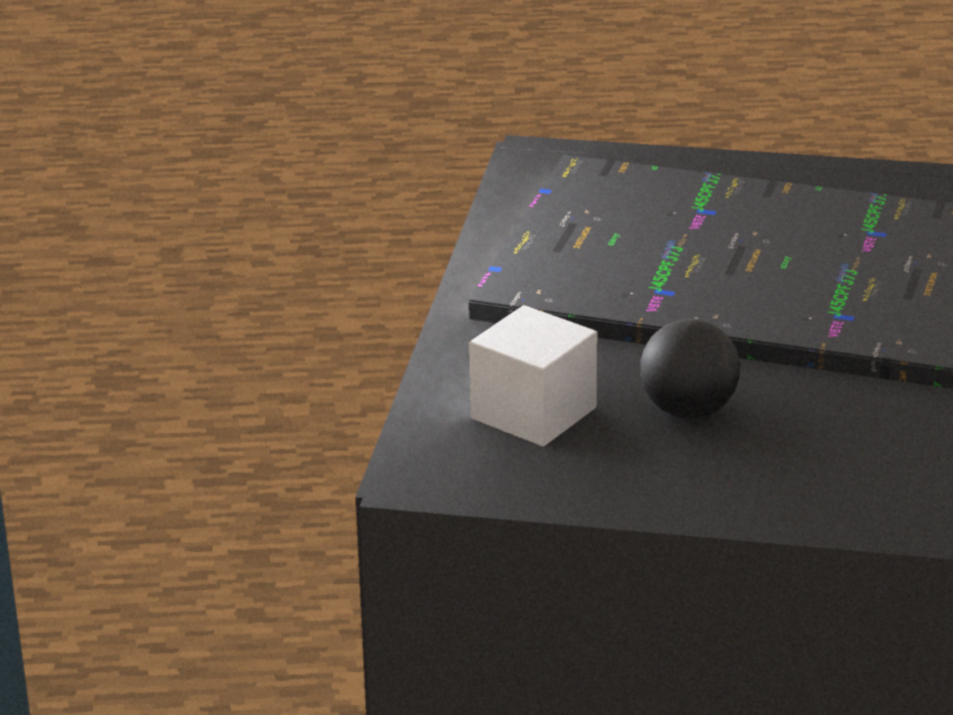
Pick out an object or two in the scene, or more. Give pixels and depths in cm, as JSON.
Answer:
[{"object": "ball", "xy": [690, 368], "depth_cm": 109.2}]

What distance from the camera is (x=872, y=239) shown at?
48.66 inches

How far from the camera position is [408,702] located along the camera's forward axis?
1112mm

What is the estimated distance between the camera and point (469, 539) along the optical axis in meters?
1.063

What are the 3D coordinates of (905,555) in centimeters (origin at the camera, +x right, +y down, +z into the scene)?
(17.1, 7.9, 102.8)

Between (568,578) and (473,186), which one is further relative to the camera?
(473,186)

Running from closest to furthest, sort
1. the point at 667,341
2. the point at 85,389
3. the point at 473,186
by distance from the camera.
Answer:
1. the point at 667,341
2. the point at 85,389
3. the point at 473,186

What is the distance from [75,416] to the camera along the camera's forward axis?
3.648 m

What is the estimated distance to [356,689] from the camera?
310.4 centimetres

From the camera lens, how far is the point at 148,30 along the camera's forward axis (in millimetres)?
4815

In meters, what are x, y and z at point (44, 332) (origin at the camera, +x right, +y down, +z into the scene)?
(-0.644, -0.038, 3.855)

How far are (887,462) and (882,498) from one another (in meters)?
0.027

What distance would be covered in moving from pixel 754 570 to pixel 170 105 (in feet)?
11.756

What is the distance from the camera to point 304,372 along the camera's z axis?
3741mm

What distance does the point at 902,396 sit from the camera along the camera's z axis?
3.714 ft

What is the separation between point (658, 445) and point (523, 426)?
0.058 metres

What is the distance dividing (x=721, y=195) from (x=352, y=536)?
214.4cm
